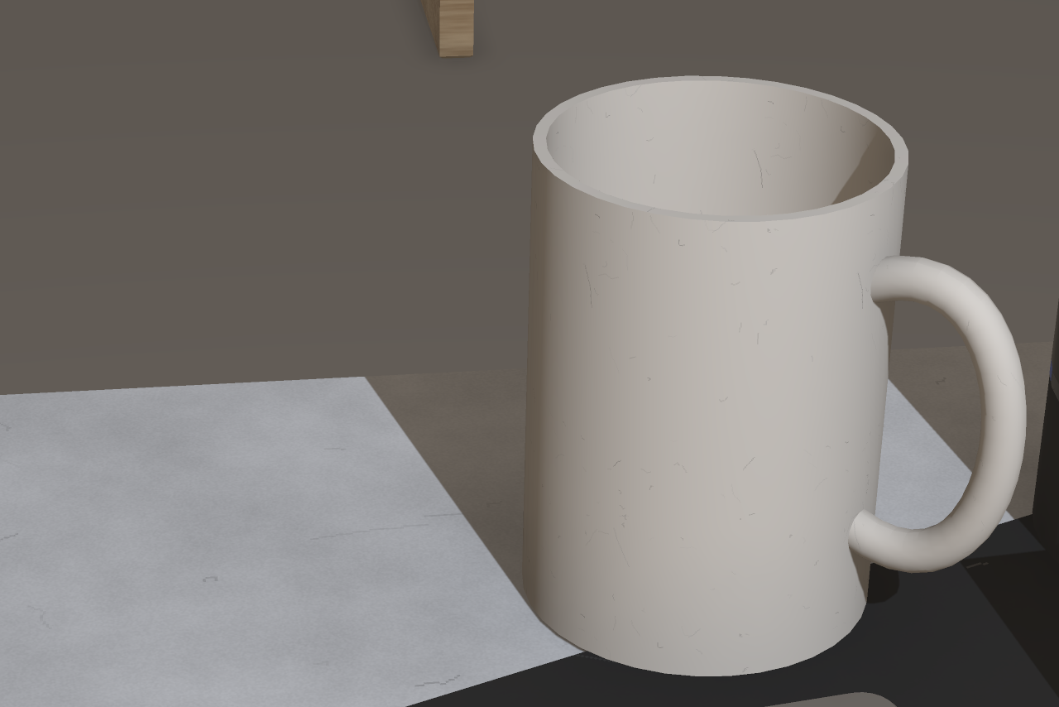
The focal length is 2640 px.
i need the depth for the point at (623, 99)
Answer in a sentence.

The distance from the camera to the point at (623, 99) is 24.4 in.

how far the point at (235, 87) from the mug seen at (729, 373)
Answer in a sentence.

The straight-line distance between the point at (235, 87) and the mug seen at (729, 373) is 104.6 in.

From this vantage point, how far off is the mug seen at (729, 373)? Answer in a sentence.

The distance between the lens and the mug seen at (729, 373) is 22.3 in.

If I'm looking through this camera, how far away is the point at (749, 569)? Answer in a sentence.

From where the picture was taken, the point at (749, 569) is about 23.3 in away.

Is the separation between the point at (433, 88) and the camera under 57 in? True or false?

False.

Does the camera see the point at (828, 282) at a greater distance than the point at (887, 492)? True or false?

False.

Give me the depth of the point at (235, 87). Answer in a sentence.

From the viewpoint of this photo, the point at (235, 87) is 125.0 in away.

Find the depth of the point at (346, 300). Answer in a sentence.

The range from the camera to the point at (346, 300) is 104.9 in.

